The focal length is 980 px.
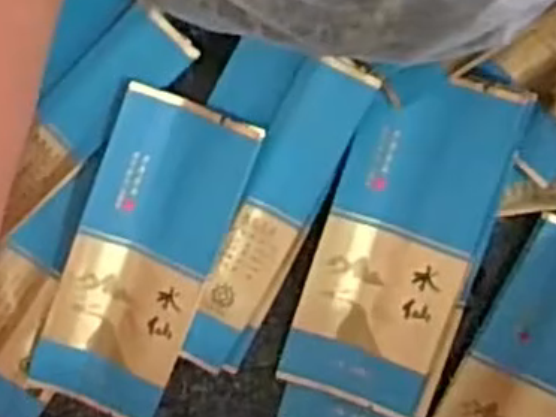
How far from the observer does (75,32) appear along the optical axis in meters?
0.36

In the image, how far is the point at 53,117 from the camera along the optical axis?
37.1 centimetres

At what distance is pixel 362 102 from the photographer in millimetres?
372

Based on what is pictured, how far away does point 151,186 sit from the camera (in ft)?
1.22

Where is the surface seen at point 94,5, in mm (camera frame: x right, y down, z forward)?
(-66, -74, 354)

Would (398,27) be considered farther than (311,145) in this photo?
No

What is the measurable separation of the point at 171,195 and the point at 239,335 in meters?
0.06

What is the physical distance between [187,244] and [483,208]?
0.11 meters

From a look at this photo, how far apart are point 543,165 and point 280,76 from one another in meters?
0.10

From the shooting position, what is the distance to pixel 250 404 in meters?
0.40

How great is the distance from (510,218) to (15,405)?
8.31 inches

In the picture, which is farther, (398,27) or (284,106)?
(284,106)

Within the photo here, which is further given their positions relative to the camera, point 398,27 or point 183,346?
point 183,346

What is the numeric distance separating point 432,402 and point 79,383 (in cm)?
14.0

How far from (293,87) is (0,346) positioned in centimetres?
15.7

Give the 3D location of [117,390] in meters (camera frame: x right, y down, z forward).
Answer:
(-0.065, 0.074, 0.389)

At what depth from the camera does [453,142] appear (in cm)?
37.1

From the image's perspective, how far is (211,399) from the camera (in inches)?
15.59

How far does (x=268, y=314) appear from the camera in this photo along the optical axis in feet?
1.28

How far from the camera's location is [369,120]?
374 millimetres

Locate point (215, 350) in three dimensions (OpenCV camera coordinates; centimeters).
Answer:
(-2.5, 5.7, 38.9)
